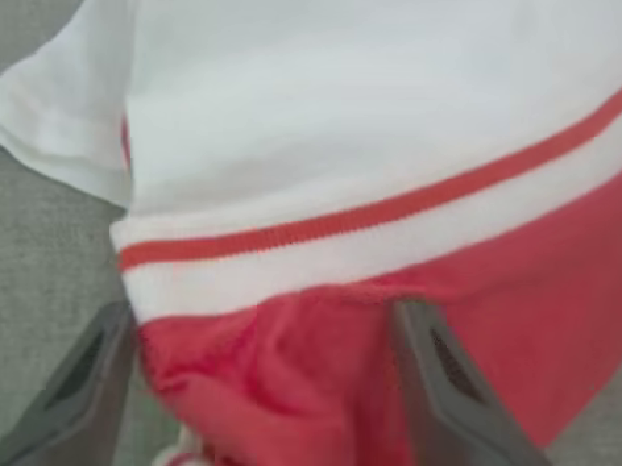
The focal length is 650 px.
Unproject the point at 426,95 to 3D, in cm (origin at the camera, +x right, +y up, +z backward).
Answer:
(2.2, 2.7, -13.0)

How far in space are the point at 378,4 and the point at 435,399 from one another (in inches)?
3.25

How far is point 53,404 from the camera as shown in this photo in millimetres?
82

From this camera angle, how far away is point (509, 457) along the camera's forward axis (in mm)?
76

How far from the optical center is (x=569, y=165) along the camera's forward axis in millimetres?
134

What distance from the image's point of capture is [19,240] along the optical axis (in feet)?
0.462

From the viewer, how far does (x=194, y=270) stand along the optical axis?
0.110 metres

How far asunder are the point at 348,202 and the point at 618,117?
0.207 feet

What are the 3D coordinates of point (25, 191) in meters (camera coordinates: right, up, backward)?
(-0.068, 0.010, -0.149)

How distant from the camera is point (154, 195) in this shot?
0.115m

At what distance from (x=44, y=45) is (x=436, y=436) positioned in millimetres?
157

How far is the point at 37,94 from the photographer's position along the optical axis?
160mm

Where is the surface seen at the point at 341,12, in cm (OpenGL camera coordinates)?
(0.6, 4.4, -13.1)

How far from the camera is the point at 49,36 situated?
7.22 inches

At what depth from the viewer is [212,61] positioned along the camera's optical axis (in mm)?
125
